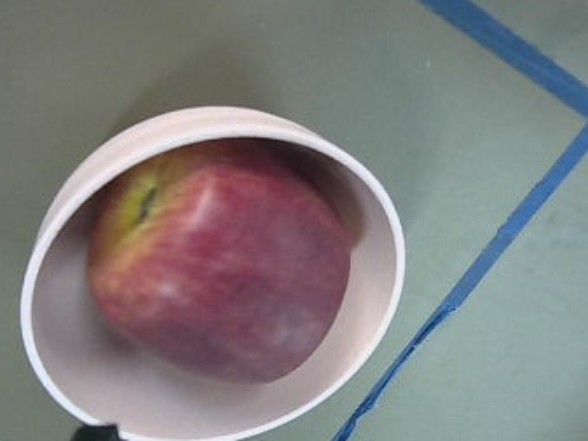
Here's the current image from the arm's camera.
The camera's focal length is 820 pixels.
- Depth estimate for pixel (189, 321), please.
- Roughly 23.1 cm.
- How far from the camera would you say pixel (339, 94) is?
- About 28.5 cm.
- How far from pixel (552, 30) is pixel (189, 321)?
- That's roughly 17.0 cm.
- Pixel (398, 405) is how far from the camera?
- Looks like 37.9 cm.
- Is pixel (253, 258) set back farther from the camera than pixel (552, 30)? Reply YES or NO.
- NO
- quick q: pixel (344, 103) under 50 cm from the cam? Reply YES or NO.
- YES
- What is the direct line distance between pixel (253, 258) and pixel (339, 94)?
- Around 8.3 cm, point to point.
